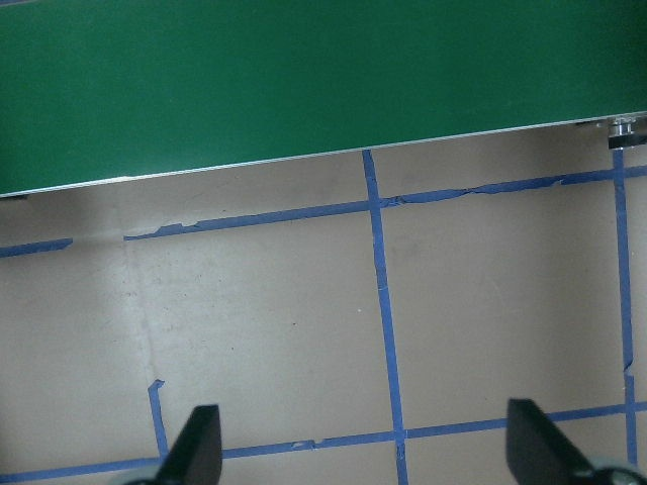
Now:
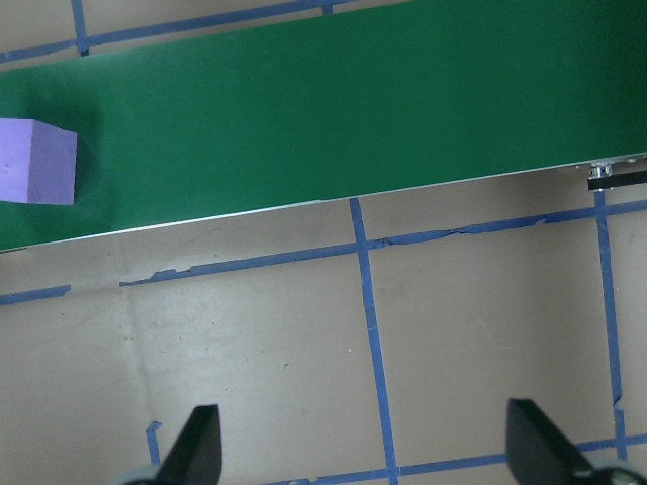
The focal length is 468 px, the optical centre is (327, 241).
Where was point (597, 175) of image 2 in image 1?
[619, 133]
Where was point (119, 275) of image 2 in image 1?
[124, 229]
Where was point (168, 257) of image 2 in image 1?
[174, 211]
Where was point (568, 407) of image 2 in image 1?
[578, 372]
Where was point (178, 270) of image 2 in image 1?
[185, 224]
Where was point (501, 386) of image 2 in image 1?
[511, 349]
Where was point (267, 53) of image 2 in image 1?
out of view
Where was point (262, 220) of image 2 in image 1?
[272, 175]
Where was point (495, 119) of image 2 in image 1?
[520, 69]
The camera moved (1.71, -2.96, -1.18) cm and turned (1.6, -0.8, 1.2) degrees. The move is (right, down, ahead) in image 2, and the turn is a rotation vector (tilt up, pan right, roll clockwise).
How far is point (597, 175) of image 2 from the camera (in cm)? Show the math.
Match in image 1: (619, 133)
Lens distortion: small
With the camera's turn undone = (619, 133) rotated by (-1.6, 0.8, -1.2) degrees = (624, 140)
Parallax in y = 140 − 175 = -35 px
Pixels from centre = 140 − 241 = -101 px
Depth = (focal length × move down − pixels from centre × move ahead) / parallax = (468 × (-2.96) − (-101) × (-1.18)) / (-35) = (-1385.28 − 119.18) / (-35) = -1504.46 / (-35) = 43.0 cm
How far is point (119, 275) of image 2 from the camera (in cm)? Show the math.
Match in image 1: (124, 229)
Lens distortion: small
With the camera's turn undone = (124, 229) rotated by (-1.6, 0.8, -1.2) degrees = (132, 246)
Parallax in y = 246 − 275 = -29 px
Pixels from centre = 246 − 241 = 5 px
Depth = (focal length × move down − pixels from centre × move ahead) / parallax = (468 × (-2.96) − 5 × (-1.18)) / (-29) = (-1385.28 − (-5.9)) / (-29) = -1379.38 / (-29) = 47.6 cm
